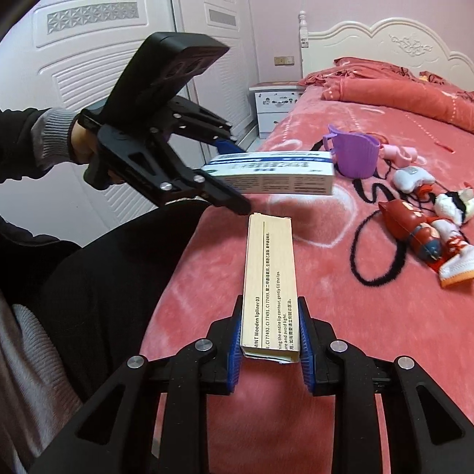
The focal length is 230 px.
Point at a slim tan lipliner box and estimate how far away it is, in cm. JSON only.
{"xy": [270, 281], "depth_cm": 11.3}
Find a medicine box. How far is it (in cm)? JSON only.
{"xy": [268, 173], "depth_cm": 15.7}
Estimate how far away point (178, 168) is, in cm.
14.5
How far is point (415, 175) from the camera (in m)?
0.240
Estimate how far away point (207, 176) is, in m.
0.157
